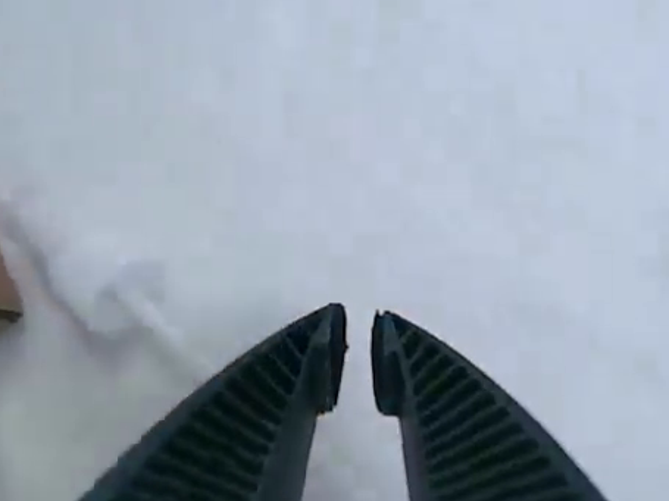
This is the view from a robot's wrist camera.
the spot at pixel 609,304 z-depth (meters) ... 0.17
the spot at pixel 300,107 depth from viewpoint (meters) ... 0.20
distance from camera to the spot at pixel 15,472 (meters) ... 0.19
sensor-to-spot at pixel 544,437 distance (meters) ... 0.10
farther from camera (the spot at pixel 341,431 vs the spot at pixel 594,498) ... spot at pixel 341,431
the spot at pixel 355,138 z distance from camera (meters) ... 0.19
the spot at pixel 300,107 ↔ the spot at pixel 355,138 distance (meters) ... 0.02
